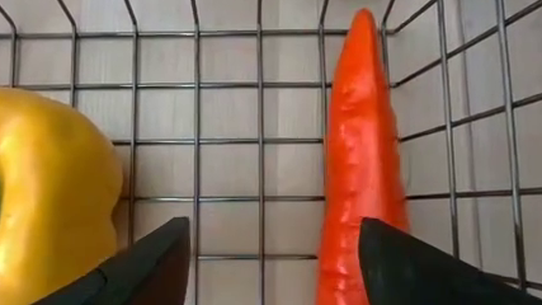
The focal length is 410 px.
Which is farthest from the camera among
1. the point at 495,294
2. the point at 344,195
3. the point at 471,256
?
the point at 471,256

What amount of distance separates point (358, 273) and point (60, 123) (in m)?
0.108

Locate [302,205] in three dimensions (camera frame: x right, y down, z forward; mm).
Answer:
(14, 23, 182)

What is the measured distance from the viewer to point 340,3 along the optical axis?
198 millimetres

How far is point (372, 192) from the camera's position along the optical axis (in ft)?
0.506

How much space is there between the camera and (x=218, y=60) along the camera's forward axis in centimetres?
19.1

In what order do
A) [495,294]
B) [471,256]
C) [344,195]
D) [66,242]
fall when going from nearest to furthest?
[495,294], [66,242], [344,195], [471,256]

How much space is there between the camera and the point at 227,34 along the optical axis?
0.634 ft

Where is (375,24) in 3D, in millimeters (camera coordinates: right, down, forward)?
(44, -54, 178)

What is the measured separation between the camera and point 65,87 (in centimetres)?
18.3

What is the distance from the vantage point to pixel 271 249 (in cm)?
17.9

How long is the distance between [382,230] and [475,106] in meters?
0.124

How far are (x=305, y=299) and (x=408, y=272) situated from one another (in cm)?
10.2

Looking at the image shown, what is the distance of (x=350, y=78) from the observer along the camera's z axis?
169 millimetres

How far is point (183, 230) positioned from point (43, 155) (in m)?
0.050

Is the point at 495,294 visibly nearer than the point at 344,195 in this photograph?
Yes

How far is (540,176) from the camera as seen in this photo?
0.626 ft

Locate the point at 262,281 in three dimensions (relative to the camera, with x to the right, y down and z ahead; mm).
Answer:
(-4, 55, 175)

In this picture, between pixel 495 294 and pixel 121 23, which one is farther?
pixel 121 23

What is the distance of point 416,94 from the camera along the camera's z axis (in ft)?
0.635

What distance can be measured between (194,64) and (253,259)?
0.093 metres

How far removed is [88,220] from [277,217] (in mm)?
84

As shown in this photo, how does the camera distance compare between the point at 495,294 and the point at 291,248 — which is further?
the point at 291,248
